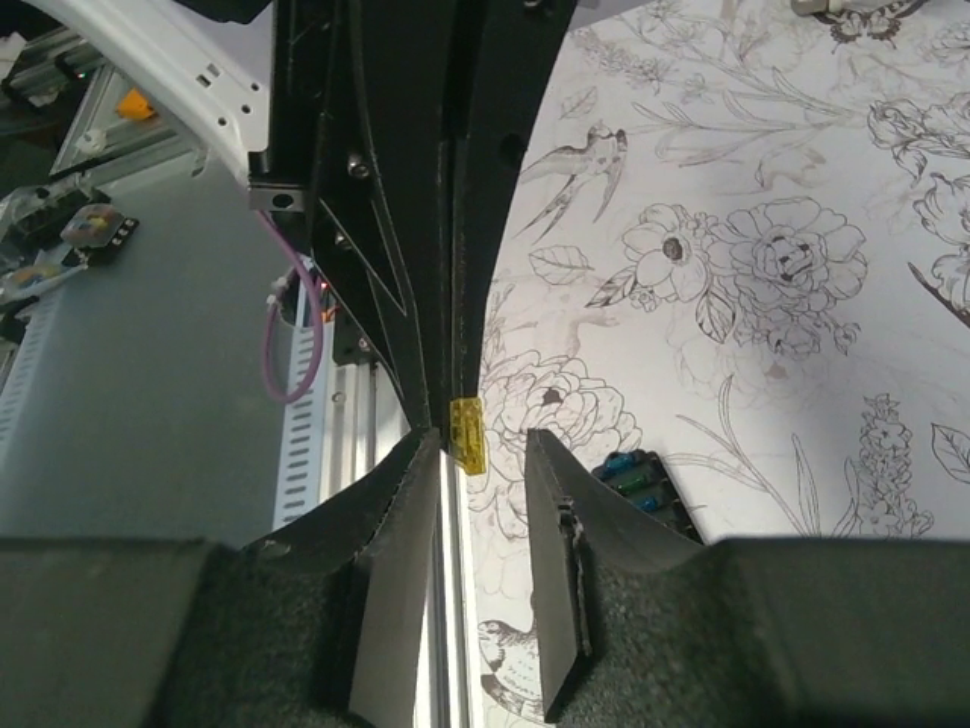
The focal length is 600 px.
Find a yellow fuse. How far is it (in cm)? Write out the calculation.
Position in the image: (466, 410)
Edge pixels: (465, 399), (470, 473)
Apparent size = √((470 - 465)² + (473 - 399)²) = 74 px
True size ≈ 1.9 cm
Distance from the camera = focal length · true size / apparent size = 600 · 1.9 / 74 = 15.4 cm
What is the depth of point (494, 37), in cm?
13.6
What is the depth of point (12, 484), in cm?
60.5
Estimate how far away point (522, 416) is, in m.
0.443
